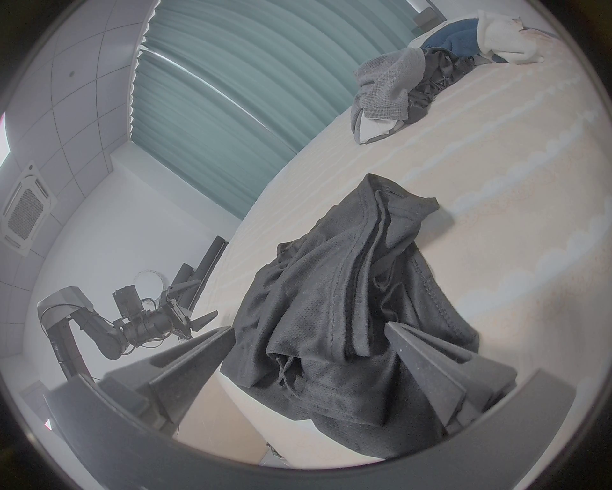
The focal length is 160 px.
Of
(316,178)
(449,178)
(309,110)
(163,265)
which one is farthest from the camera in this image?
(163,265)

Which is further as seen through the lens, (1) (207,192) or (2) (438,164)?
(1) (207,192)

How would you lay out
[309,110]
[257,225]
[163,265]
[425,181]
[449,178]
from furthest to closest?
[163,265], [309,110], [257,225], [425,181], [449,178]

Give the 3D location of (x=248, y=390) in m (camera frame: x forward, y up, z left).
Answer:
(0.156, -0.177, 0.070)

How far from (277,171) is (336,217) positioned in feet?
6.271

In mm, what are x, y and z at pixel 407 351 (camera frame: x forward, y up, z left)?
(63, -51, -49)

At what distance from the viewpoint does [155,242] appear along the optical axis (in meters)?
1.929

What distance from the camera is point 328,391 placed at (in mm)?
92

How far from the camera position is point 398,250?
11.4cm

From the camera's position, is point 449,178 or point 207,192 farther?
point 207,192

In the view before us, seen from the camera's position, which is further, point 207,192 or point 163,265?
point 207,192

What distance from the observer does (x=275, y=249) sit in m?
0.367

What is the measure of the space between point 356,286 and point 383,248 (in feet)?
0.114

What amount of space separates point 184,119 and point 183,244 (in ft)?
5.736

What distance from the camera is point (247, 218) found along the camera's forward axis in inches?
45.52

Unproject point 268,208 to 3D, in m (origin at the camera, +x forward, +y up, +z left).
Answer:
(0.720, 0.163, 0.165)

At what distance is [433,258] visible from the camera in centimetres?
10.4

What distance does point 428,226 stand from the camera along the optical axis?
12.0 centimetres

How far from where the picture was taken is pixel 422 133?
183 mm

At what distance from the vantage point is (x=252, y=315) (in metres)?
0.201

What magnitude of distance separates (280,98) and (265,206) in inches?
46.29

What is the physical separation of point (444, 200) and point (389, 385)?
14.8 cm

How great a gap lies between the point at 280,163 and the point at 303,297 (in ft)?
6.245
